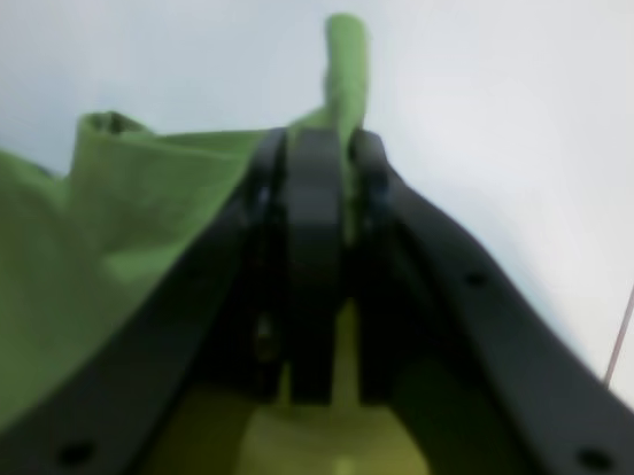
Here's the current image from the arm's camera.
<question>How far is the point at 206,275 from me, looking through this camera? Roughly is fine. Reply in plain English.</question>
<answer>The camera is 0.08 metres from the point at 206,275.</answer>
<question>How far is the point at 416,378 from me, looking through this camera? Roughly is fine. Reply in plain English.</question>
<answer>The camera is 0.09 metres from the point at 416,378.</answer>
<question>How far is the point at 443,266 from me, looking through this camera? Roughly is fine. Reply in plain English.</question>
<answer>The camera is 0.08 metres from the point at 443,266.</answer>
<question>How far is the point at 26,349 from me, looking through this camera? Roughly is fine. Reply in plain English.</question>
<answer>The camera is 0.18 metres from the point at 26,349.</answer>
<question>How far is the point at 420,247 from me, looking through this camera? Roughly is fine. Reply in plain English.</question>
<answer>The camera is 0.09 metres from the point at 420,247.</answer>
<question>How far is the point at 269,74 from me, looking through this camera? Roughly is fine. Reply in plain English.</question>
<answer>The camera is 0.18 metres from the point at 269,74.</answer>
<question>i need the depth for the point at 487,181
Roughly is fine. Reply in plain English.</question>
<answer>Roughly 0.17 metres from the viewpoint.</answer>
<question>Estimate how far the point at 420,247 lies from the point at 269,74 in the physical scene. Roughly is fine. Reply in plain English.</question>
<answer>Approximately 0.11 metres.</answer>
